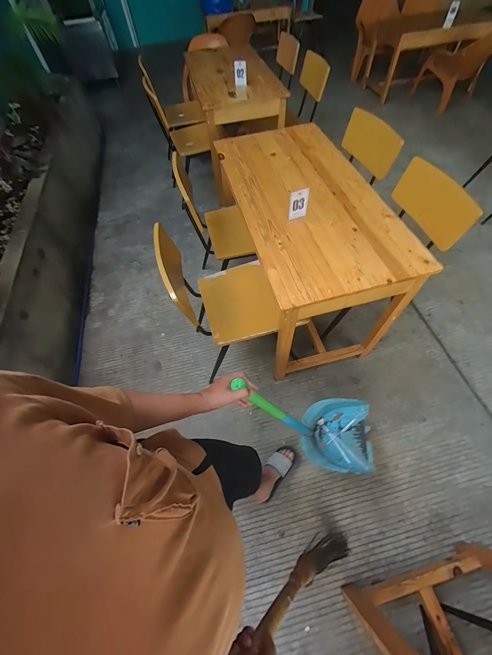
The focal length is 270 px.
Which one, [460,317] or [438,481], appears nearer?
[438,481]

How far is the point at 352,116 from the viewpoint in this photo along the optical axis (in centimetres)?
145.7

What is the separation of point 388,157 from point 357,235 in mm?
722

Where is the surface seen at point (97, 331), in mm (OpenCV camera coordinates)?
(-1065, 27, 1909)

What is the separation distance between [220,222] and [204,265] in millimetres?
508

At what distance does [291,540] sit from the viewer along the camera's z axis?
3.744 ft

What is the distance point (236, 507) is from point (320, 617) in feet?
1.58

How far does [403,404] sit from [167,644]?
151.1 cm

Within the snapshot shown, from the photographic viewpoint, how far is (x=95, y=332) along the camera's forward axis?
188.9cm

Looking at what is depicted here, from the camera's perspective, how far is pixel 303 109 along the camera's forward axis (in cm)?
217.6

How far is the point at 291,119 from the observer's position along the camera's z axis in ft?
7.48

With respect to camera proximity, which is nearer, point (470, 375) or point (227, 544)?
point (227, 544)

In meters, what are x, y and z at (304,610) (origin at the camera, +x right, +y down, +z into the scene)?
(0.225, 1.098, 1.030)

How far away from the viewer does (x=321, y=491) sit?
4.012 ft

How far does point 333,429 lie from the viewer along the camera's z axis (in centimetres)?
113.5

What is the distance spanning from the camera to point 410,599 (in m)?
1.03

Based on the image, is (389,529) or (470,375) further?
(470,375)

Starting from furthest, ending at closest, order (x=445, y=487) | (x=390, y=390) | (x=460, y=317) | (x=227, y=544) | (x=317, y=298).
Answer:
(x=460, y=317)
(x=390, y=390)
(x=445, y=487)
(x=317, y=298)
(x=227, y=544)

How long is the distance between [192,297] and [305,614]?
1.69 m

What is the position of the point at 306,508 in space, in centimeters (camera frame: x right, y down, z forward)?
(27.5, 81.7, 119.6)

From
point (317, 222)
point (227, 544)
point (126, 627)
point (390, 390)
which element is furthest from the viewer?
point (390, 390)

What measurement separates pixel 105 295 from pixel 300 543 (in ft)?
6.57

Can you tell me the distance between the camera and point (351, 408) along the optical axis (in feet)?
3.74
